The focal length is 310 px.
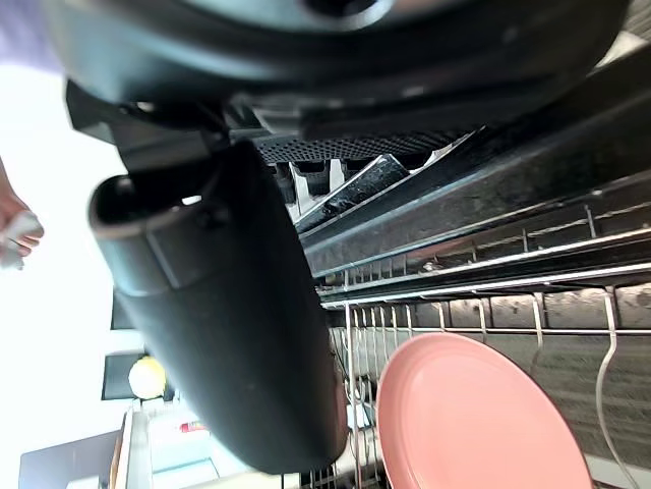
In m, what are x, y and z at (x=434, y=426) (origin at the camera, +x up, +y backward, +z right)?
(-0.175, -0.304, 0.103)

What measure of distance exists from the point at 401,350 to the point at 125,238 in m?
0.294

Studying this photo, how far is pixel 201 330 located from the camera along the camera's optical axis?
0.177 ft

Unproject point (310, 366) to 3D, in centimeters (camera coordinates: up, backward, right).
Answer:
(-2.5, -6.7, -0.4)

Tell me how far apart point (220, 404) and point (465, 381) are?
0.867 ft

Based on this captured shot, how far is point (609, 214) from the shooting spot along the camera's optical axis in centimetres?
12.7

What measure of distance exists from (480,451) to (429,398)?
2.33 inches

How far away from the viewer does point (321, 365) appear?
7.0cm

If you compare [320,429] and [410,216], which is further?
[410,216]

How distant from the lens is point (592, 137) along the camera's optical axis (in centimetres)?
9.6

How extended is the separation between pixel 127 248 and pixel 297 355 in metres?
0.037

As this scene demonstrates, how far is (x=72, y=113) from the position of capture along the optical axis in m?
0.045

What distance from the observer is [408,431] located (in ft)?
1.078

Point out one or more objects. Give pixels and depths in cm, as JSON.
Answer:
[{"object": "pink plate", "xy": [479, 417], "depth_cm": 26.0}]

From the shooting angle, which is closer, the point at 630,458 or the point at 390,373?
the point at 630,458

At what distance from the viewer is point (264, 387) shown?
0.062 meters

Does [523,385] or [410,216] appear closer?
[410,216]

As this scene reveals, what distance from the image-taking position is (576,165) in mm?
107
